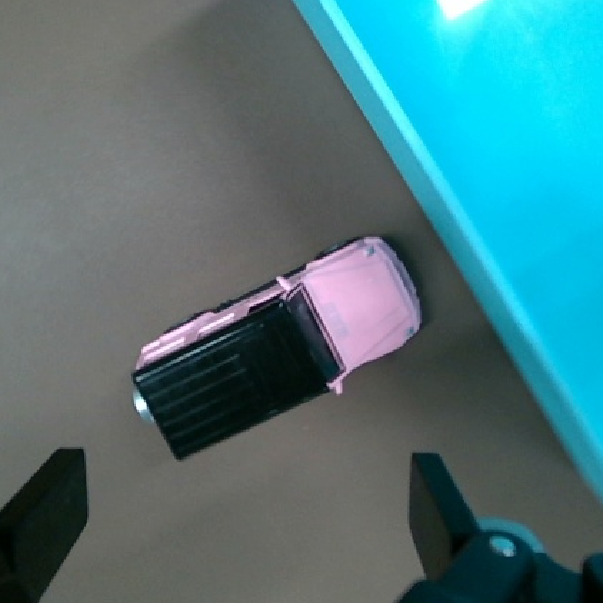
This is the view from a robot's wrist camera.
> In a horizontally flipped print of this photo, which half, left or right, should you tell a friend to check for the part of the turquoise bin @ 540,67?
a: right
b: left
b
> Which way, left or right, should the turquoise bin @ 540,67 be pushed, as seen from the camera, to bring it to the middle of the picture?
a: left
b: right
a
